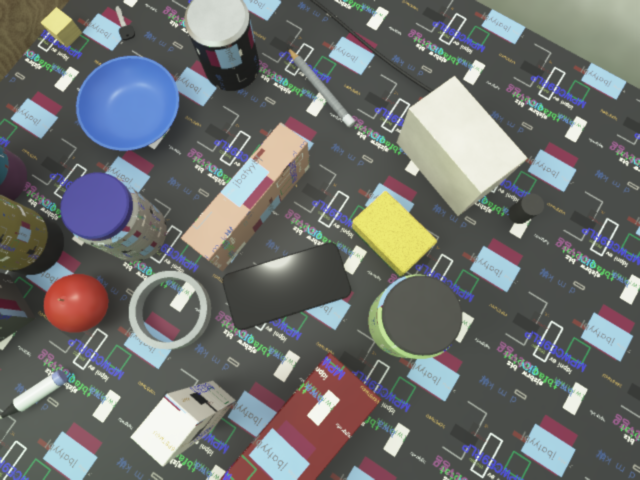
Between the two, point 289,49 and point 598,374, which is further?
point 289,49

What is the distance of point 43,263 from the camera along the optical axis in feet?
1.998

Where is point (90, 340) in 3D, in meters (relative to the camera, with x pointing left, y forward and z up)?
(0.275, 0.610, -0.121)

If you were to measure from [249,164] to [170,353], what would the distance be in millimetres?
244

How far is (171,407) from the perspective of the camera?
0.419m

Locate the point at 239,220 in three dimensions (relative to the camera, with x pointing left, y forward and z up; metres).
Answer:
(0.088, 0.557, 0.021)

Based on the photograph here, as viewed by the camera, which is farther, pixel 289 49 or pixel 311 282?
pixel 289 49

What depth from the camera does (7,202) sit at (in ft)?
1.751

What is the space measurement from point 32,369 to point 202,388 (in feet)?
0.760

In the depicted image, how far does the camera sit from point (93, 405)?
0.595 m

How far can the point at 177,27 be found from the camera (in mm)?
699

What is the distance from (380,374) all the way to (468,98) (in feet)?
1.091

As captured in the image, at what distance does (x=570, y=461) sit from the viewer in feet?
1.902

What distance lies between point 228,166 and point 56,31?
0.288m

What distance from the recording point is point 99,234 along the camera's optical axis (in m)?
0.509

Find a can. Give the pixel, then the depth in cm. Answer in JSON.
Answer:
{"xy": [223, 42], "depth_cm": 57.3}

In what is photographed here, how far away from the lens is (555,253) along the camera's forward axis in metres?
0.631

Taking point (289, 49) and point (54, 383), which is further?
point (289, 49)
